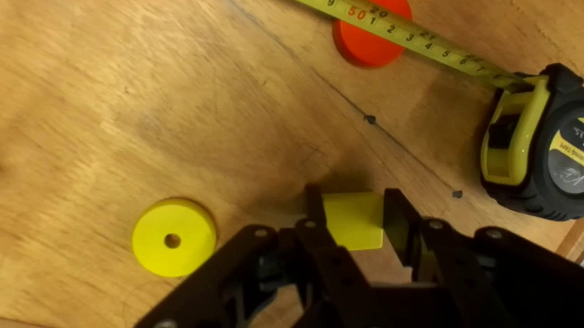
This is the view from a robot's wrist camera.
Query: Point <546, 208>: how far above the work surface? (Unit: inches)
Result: 1.4 inches
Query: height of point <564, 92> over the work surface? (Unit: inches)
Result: 1.3 inches
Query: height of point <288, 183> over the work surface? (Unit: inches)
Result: 0.0 inches
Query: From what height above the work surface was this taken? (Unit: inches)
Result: 6.4 inches
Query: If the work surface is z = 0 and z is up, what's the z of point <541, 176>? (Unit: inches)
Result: 1.5 inches
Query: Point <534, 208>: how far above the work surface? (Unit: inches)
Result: 1.3 inches
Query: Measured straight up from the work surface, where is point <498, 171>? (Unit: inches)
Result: 0.8 inches
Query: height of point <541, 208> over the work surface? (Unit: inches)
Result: 1.4 inches
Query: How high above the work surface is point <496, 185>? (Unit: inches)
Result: 0.7 inches
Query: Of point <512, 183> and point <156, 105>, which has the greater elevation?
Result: point <512, 183>
